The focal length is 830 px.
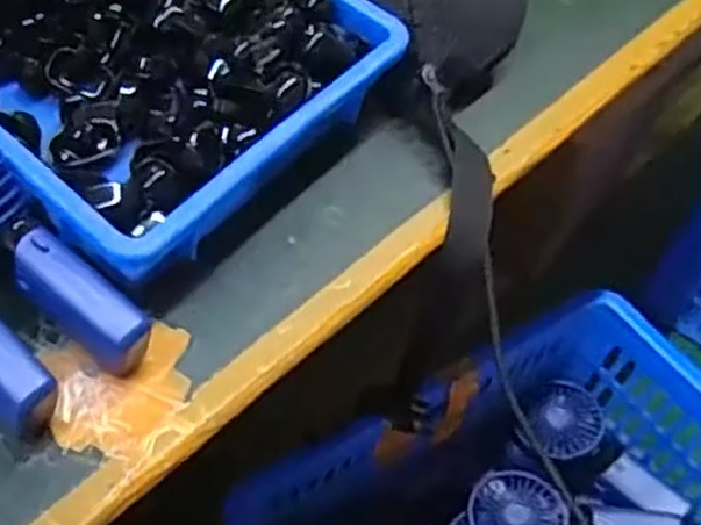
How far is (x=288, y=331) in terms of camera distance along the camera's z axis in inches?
18.16

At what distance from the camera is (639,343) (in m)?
0.905

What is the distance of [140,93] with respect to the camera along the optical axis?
49.2 cm

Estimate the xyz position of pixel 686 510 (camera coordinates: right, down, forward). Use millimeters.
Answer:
(301, 228, 886)

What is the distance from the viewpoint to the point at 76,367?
42.6cm

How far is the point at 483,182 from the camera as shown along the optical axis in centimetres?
53.2

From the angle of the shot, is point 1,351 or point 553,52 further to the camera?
point 553,52

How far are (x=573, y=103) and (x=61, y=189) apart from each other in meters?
0.352

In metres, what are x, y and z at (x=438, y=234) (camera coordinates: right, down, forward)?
(0.048, -0.018, 0.516)

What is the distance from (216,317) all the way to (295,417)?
25.5 centimetres

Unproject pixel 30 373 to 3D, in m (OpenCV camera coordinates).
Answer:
(-0.155, 0.055, 0.385)

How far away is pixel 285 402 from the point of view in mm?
698

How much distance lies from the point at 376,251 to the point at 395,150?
0.252 ft

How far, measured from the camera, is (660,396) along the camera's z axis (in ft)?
2.953

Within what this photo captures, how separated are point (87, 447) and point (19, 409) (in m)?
0.044

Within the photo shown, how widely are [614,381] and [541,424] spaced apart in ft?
0.276

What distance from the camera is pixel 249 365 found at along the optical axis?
0.444 metres

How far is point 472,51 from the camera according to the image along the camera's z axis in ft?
1.835

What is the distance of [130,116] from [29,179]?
0.095m
